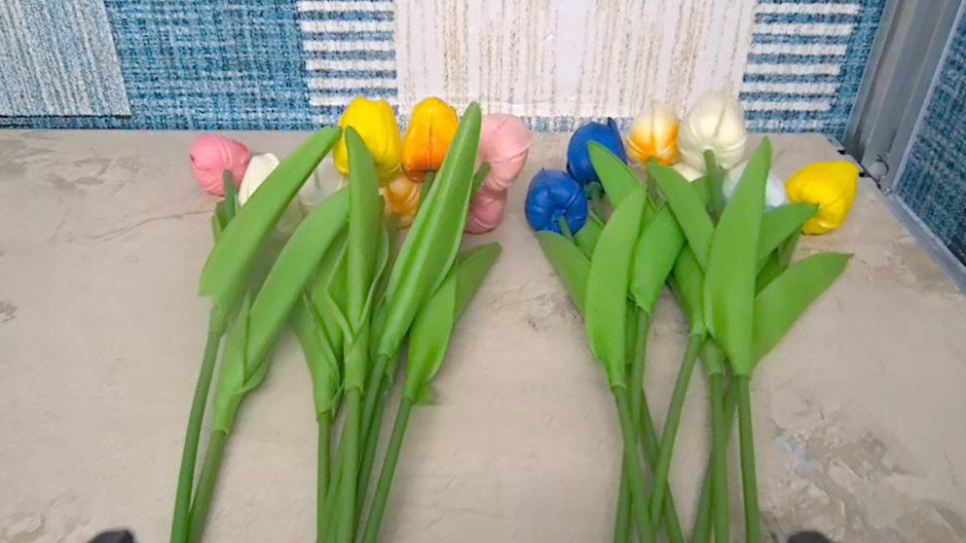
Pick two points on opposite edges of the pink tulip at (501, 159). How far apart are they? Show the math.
Physical size ≈ 3.6 cm
Endpoints: (496, 191), (510, 116)
Apparent size = √((510 - 496)² + (191 - 116)²) = 76 px
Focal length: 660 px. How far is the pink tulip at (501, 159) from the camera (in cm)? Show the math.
Depth = focal length · physical size / apparent size = 660 · 3.6 / 76 = 31.3 cm
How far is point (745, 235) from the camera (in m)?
0.29
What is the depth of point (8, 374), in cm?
28.8
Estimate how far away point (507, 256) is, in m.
0.35
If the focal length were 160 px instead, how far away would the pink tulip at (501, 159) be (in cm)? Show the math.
Depth = focal length · physical size / apparent size = 160 · 3.6 / 76 = 7.6 cm
